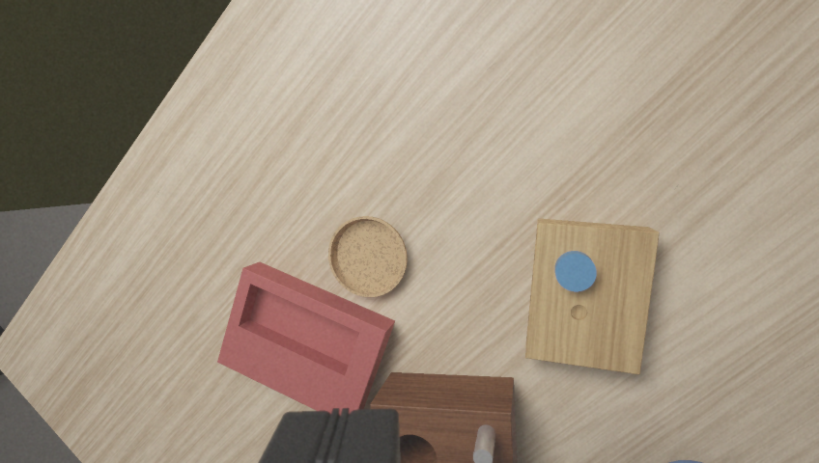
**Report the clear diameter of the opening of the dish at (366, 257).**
5 cm

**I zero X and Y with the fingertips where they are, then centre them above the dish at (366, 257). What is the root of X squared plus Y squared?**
6 cm

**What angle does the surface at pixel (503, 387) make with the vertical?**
0 deg

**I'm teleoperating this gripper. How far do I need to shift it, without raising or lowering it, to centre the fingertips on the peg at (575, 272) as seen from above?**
8 cm

